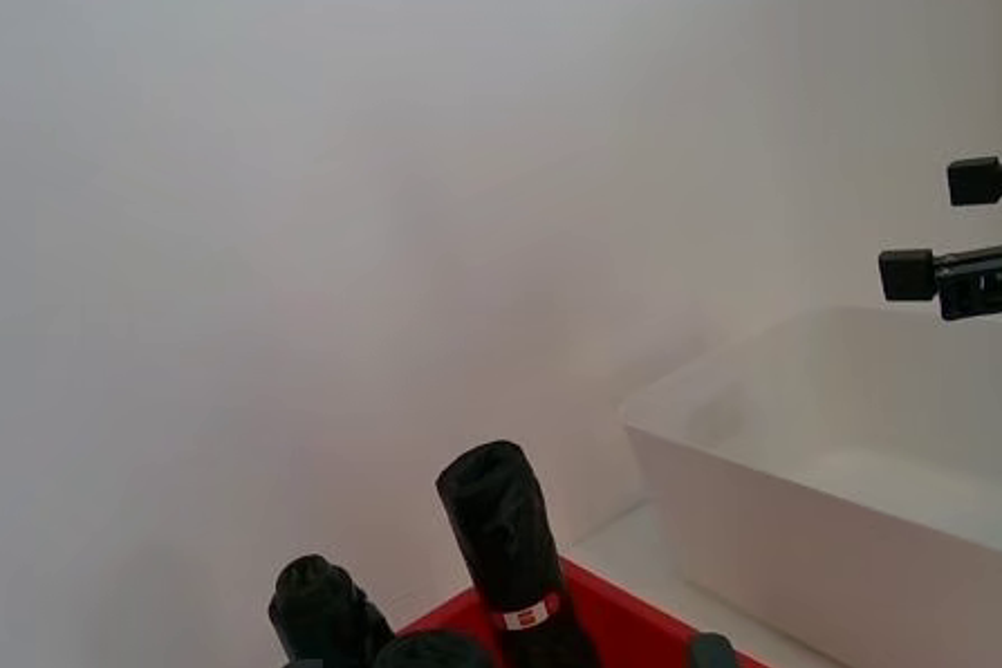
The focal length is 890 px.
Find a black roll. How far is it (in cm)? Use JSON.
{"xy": [489, 489], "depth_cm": 39.5}
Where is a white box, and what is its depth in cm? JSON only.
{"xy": [873, 476], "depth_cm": 59.1}
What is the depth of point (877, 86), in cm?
70.4
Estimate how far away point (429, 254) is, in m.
0.545
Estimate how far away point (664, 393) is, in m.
0.575
